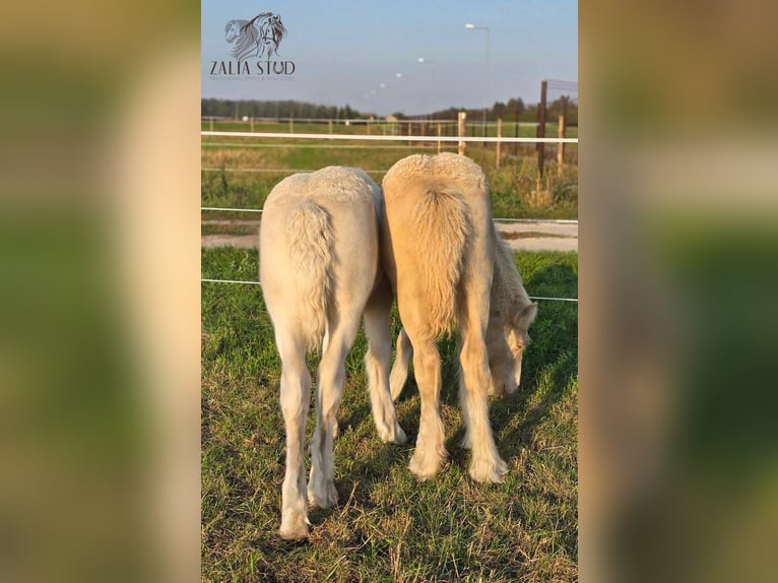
> For this image, determine the depth of the grazing horse located at (324, 316).
A: 2.85m B: 1.32m
A
> 0.5m wide hole, the grazing horse located at (324, 316) pass or not
A: Yes B: No
A
